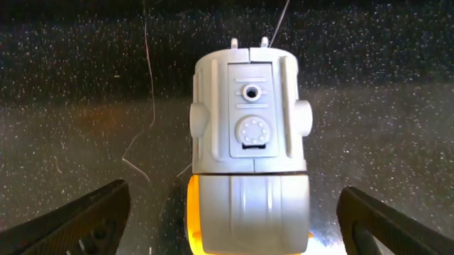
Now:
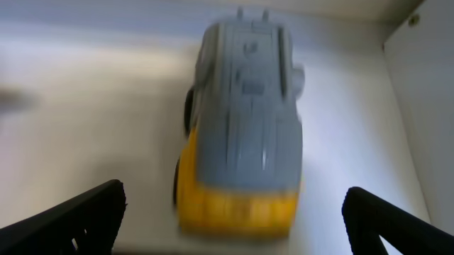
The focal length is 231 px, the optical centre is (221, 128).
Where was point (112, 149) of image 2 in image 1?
out of view
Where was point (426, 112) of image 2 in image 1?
out of view
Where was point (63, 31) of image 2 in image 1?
out of view
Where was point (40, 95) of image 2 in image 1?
out of view
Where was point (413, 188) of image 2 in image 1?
out of view
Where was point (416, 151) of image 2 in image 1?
out of view
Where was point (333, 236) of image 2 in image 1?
out of view
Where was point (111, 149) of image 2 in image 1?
out of view
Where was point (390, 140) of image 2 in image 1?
out of view
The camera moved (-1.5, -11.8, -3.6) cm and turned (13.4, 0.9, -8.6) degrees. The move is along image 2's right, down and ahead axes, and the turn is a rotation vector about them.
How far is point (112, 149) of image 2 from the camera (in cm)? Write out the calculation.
Same point in image 1: out of view, so can't triangulate
Depth by eye ~ 14.4 cm
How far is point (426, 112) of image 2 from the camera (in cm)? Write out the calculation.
Same point in image 1: out of view, so can't triangulate
Depth by eye ~ 15.1 cm
